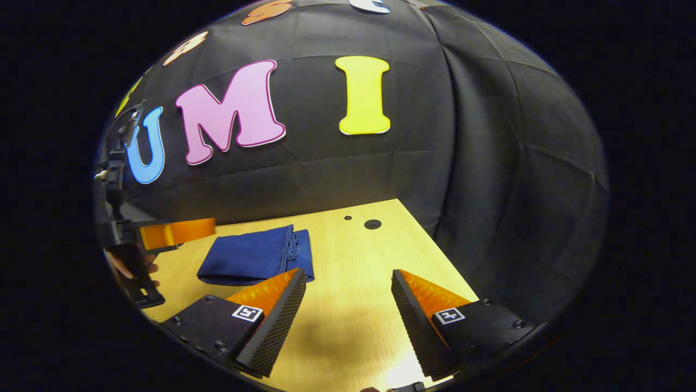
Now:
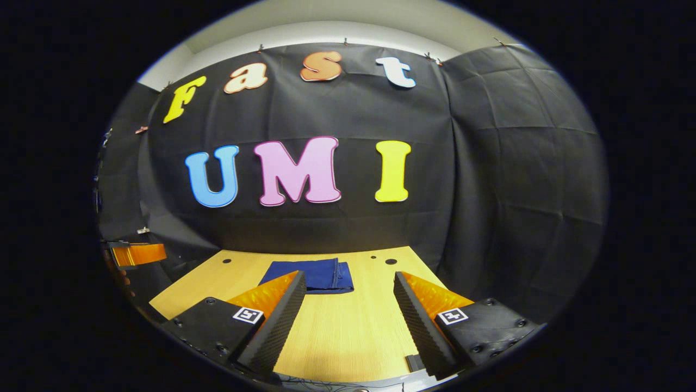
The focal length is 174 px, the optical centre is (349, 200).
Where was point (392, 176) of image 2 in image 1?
[363, 99]
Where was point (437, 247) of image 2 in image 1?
[435, 200]
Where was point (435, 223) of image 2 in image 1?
[432, 167]
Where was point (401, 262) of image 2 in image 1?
[386, 224]
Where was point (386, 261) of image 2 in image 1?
[365, 224]
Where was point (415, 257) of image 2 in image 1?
[406, 215]
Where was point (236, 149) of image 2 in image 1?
[160, 110]
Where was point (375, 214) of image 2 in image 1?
[343, 155]
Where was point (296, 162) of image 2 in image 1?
[219, 100]
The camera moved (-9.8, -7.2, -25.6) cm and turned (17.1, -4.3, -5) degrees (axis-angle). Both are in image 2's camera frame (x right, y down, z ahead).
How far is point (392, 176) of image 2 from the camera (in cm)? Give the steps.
In image 1: (363, 99)
Lens distortion: too large to triangulate
Estimated depth ≈ 76.4 cm
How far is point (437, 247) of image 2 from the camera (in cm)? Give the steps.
In image 1: (435, 200)
Lens distortion: too large to triangulate
Estimated depth ≈ 89.9 cm
